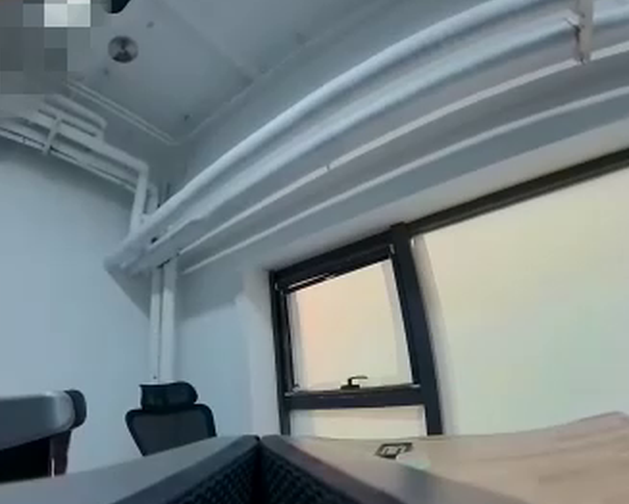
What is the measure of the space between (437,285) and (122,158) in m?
2.338

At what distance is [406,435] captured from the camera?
4.253 feet

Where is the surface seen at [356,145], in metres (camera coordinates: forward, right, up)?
(1.277, 0.192, 0.469)

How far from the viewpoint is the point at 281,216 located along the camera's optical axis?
175.1cm

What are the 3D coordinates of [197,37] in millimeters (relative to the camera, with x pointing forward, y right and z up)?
(1773, -769, 1586)

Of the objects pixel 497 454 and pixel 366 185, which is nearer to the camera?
pixel 497 454

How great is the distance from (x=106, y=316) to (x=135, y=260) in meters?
0.506

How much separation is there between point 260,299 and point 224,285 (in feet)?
0.918

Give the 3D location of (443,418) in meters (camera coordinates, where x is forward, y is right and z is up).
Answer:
(1.208, 0.634, -0.753)

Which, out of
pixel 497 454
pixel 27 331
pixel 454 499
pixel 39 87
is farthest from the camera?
pixel 39 87

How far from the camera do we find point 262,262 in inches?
73.32

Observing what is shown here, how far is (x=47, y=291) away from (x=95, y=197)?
95.1cm

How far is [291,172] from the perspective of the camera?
1389mm

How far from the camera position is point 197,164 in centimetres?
236.7

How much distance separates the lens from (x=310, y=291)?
1.897 m

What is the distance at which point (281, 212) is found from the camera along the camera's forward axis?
1743 millimetres

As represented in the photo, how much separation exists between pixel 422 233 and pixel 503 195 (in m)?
0.458

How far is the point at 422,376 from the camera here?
4.252ft

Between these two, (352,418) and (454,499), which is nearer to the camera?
(454,499)

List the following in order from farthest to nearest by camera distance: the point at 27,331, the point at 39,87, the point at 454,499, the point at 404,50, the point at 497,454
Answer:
the point at 39,87 > the point at 27,331 > the point at 404,50 > the point at 497,454 > the point at 454,499

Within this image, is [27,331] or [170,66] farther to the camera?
[170,66]

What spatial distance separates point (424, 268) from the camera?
1.547m

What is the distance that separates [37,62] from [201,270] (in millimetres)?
2052
